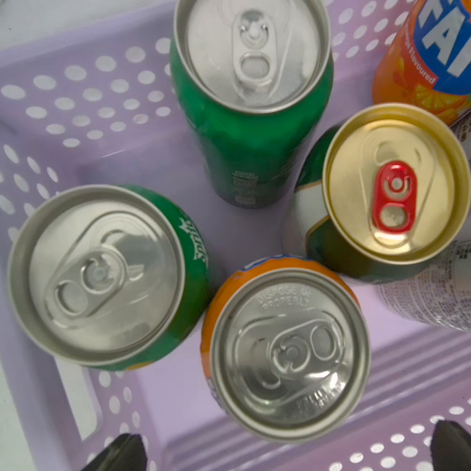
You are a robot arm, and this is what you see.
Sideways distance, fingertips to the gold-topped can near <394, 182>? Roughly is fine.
4 cm to the right
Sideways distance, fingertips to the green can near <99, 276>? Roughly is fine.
6 cm to the left
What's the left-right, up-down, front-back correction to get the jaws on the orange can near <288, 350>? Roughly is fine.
1 cm to the right / 2 cm up / 2 cm forward
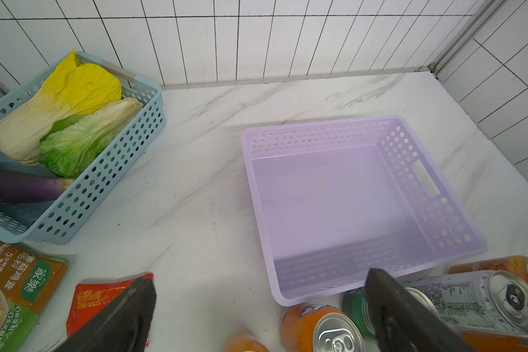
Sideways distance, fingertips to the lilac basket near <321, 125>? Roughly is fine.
14 cm to the right
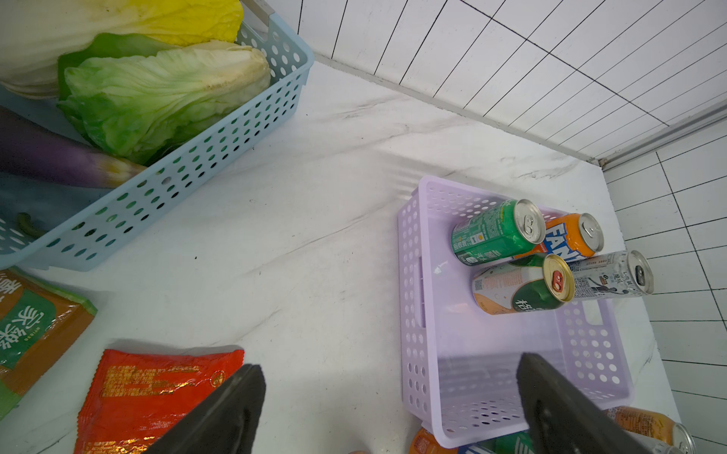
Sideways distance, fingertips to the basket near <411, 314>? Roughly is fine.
4 cm to the right
